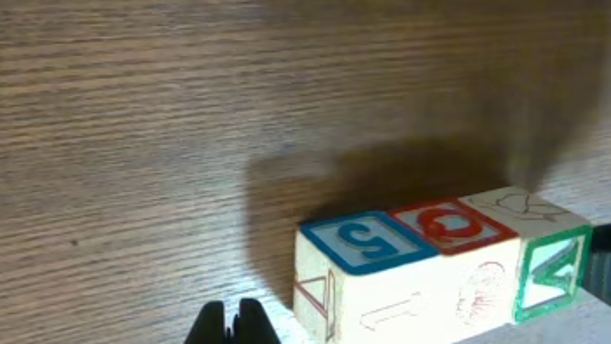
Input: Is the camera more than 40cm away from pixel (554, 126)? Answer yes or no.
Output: no
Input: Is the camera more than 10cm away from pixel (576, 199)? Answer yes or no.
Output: yes
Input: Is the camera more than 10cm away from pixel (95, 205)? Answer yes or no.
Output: yes
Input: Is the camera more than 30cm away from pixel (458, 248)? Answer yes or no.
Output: no
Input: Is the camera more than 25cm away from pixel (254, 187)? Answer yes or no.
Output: no
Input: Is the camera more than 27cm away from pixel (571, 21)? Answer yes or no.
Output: no
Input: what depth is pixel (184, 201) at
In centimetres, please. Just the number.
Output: 14.8
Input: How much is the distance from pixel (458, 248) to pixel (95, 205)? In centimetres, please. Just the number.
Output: 9.8
